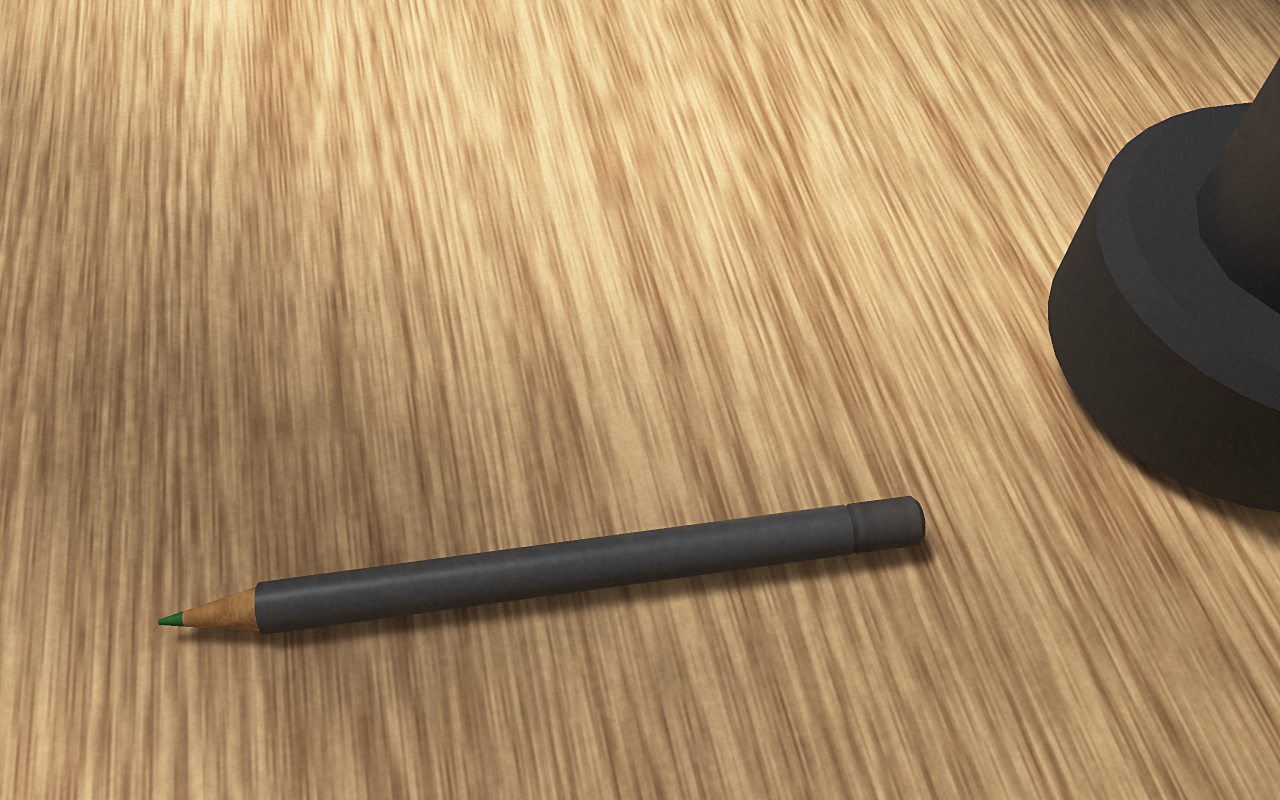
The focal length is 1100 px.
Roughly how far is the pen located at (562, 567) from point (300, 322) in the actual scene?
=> 8.0 centimeters
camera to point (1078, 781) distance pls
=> 17.1 centimeters
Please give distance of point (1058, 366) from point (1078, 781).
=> 8.0 centimeters
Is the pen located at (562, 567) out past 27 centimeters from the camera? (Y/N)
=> N
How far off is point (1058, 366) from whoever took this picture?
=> 21.4 centimeters
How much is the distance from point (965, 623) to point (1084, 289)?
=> 6.4 centimeters
